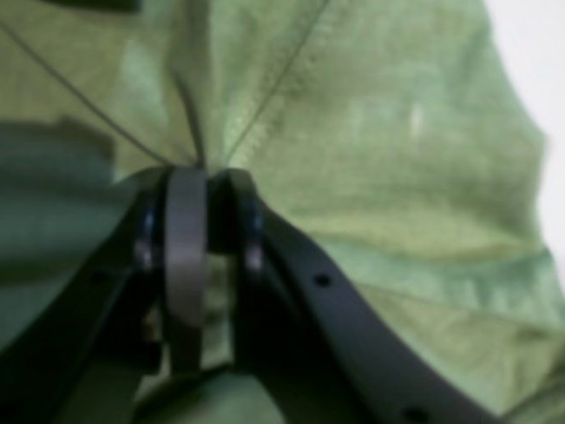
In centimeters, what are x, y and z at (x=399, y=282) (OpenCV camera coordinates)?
(3.3, 2.1, 14.5)

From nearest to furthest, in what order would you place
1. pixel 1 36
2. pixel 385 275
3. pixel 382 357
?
pixel 382 357 → pixel 1 36 → pixel 385 275

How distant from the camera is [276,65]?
120mm

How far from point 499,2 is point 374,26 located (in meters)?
0.04

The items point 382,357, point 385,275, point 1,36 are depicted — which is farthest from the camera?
point 385,275

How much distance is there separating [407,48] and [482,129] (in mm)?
31

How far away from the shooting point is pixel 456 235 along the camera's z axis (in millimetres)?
148

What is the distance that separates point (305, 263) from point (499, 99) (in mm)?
86

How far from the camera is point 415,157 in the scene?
0.14 m

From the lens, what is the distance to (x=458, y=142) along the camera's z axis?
0.14 meters

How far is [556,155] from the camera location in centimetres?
16.2

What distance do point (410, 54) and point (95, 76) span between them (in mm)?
79

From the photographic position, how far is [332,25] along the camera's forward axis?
0.400 feet

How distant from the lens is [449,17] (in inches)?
5.21

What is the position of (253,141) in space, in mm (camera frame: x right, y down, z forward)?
(-8, -18, 122)

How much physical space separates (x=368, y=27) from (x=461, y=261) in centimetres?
7.3

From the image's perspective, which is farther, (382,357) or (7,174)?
(7,174)

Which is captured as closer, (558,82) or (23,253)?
(23,253)

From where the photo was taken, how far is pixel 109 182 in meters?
0.11

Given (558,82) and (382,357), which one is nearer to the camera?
(382,357)

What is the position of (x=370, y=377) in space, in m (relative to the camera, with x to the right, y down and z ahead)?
(0.011, 0.021, 0.062)

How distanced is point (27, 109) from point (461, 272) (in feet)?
0.42

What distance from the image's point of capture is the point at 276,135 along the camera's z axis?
4.88 inches
